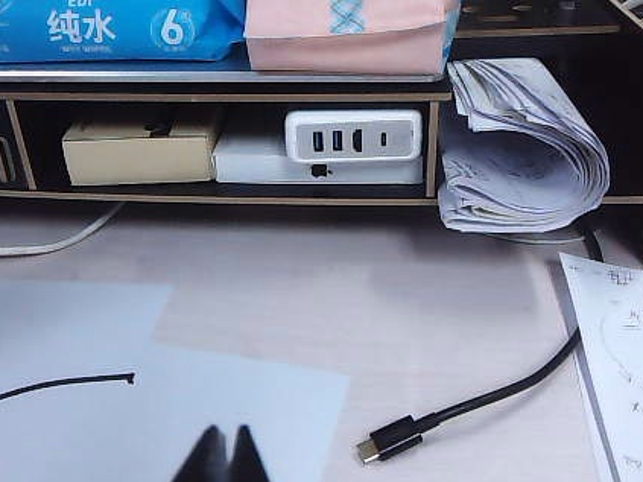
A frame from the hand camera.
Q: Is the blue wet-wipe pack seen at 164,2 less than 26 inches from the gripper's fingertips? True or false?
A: true
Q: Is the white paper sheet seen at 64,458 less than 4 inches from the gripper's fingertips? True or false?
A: false
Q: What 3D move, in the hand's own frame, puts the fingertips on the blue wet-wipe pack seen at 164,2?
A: left: 2.8 inches; down: 1.6 inches; forward: 12.2 inches
